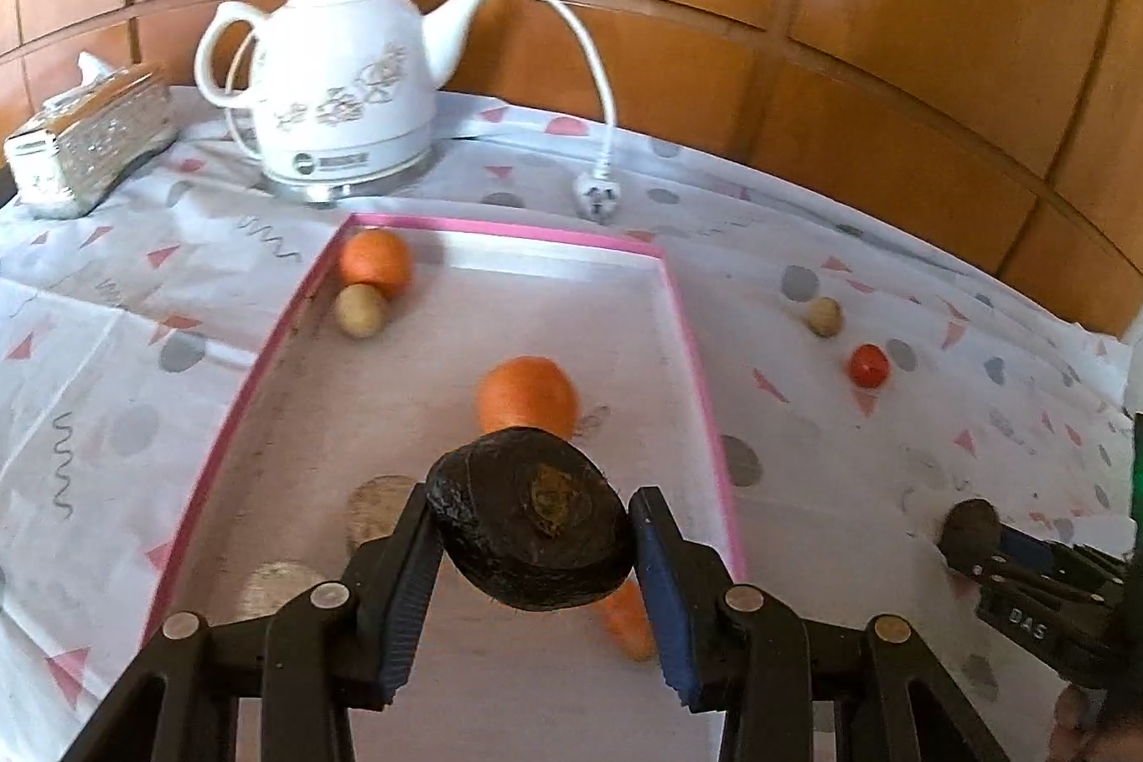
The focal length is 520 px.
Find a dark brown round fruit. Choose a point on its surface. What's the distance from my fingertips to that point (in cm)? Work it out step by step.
Where the fingertips would meet: at (532, 494), depth ~ 13.1 cm
Dark brown round fruit: at (531, 520), depth ~ 10.0 cm
Ahead = object depth - fingertip depth = 10.0 - 13.1 = -3.1 cm
Right of the fingertips ~ 0.0 cm
Down from the fingertips ~ -0.3 cm
Total distance = sqrt(ahead**2 + right**2 + down**2) = sqrt((-3.1)**2 + 0.0**2 + (-0.3)**2) = 3.1 cm
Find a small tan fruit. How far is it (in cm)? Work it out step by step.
Position in the image: (361, 310)
Opposite edges: (361, 284), (361, 339)
Apparent size = 339 - 284 = 55 px
Real size ~ 2.6 cm
Distance = focal length * real size / apparent size = 520 * 2.6 / 55 = 24.6 cm
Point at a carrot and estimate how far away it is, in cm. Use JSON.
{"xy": [628, 620], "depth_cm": 14.8}
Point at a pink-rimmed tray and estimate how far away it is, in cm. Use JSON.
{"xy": [695, 365], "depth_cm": 22.2}
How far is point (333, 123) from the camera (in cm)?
30.4
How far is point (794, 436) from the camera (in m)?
0.241
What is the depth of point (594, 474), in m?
0.113
